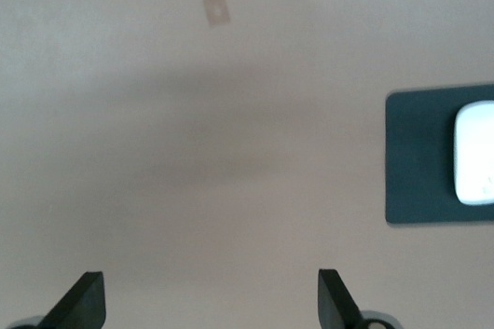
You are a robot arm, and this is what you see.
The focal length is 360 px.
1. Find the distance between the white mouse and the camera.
About 36.4 cm from the camera.
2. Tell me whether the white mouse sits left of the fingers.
No
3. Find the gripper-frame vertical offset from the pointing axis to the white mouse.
Just 5.8 cm up.
